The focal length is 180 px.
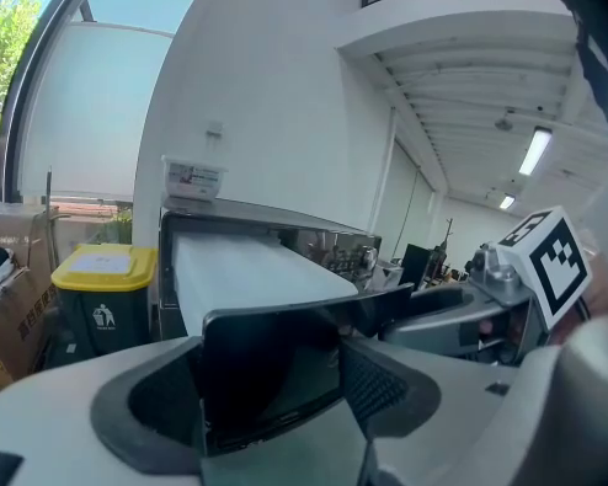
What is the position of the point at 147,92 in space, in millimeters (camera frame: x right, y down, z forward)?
(-903, -942, 697)

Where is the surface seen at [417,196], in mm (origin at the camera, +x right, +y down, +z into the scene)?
(2537, -1029, 3852)

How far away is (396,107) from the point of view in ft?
6.662

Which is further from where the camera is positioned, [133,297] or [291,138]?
[291,138]

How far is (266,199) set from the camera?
4.035ft

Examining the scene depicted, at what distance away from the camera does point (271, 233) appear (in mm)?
296

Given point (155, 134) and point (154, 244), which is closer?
point (155, 134)

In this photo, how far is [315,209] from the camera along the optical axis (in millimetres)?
1571

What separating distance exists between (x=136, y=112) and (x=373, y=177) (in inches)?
89.17

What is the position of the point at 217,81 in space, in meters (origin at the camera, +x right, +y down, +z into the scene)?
(-0.447, -0.920, 0.777)

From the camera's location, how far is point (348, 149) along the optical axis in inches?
64.92

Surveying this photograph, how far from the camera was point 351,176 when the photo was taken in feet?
5.847

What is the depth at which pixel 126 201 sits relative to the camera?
2.690 feet

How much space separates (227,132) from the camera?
919mm

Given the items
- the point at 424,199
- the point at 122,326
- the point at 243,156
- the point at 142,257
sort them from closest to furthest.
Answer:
the point at 122,326
the point at 142,257
the point at 243,156
the point at 424,199

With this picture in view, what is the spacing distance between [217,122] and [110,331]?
114.2 cm

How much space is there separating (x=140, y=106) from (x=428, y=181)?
5302mm

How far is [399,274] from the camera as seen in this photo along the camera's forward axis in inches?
77.96

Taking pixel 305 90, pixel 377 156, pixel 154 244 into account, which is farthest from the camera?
pixel 377 156

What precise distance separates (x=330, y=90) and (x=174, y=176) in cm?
156.1

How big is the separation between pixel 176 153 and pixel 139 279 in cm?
68.1

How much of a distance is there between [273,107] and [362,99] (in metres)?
1.107

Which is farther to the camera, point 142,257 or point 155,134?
point 155,134
